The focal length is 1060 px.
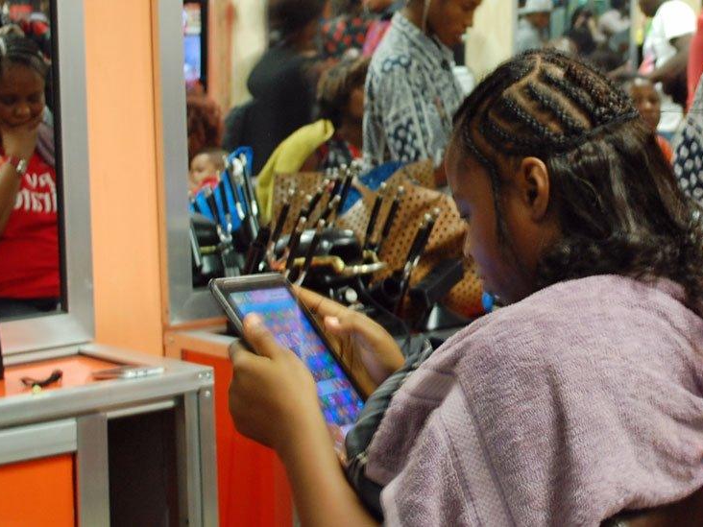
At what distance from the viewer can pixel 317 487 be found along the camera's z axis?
3.48 feet

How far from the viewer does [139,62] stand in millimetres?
2423

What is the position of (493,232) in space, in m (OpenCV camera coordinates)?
(0.15, -0.03, 1.16)

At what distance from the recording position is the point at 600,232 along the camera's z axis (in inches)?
43.7

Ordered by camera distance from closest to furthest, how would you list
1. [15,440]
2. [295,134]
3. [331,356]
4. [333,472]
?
[333,472] < [331,356] < [15,440] < [295,134]

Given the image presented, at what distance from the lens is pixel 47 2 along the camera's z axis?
7.29ft

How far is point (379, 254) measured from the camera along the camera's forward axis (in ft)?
8.82

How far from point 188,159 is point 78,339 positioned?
0.50 m

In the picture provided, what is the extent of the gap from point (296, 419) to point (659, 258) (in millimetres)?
417

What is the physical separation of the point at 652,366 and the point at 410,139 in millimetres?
1959

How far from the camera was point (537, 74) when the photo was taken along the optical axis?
3.79ft

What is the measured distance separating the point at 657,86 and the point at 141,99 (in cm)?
186

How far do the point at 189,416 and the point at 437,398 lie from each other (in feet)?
3.47

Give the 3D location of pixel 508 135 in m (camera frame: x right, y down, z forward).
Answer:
(0.17, -0.14, 1.13)

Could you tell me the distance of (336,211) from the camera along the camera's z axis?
267 cm

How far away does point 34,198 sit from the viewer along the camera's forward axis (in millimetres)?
2233

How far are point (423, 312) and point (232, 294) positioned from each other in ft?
4.16

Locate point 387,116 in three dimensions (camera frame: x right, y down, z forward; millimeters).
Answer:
(97, -396, 2862)

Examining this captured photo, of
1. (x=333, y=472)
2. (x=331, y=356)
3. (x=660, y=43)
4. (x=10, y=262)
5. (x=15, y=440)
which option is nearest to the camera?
(x=333, y=472)

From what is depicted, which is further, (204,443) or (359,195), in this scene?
(359,195)

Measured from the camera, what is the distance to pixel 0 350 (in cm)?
203

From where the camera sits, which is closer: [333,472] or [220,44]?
[333,472]

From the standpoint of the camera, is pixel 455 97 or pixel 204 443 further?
pixel 455 97
